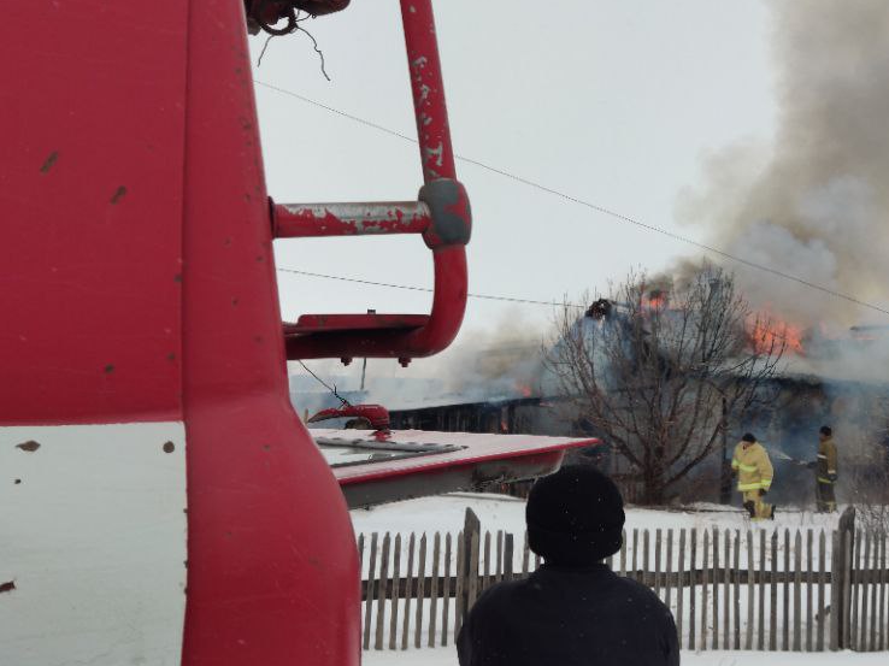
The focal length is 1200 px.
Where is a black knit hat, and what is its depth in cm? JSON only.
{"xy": [573, 517], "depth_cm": 269.6}
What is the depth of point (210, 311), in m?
1.72
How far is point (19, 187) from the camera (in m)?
1.63
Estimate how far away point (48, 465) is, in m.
1.54
